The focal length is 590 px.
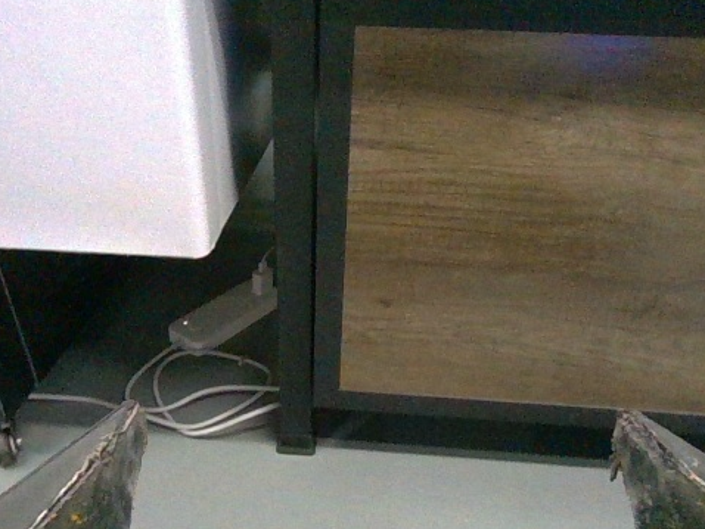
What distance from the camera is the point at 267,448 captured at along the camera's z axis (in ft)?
2.525

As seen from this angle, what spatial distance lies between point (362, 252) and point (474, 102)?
0.183 metres

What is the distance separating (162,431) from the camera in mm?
795

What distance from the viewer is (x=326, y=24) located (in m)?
0.523

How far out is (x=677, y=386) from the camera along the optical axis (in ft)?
2.208

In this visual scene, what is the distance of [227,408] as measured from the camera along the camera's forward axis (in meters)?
0.827

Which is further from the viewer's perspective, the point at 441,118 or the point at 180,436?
the point at 180,436

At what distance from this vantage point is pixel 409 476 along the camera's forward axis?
732mm

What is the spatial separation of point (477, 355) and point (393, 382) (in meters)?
0.105

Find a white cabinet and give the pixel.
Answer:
(34, 90)

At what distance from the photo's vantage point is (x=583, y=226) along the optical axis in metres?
0.591

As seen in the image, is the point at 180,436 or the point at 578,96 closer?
the point at 578,96

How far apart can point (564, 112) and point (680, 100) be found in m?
0.099

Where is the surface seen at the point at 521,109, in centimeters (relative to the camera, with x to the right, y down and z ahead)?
(15.1, -13.8, 54.3)

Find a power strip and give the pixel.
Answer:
[217,320]

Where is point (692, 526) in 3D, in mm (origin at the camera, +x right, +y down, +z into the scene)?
(47, 36, 81)

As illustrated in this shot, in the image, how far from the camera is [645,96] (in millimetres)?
533

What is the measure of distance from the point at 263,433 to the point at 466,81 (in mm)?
519

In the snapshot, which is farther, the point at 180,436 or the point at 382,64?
the point at 180,436
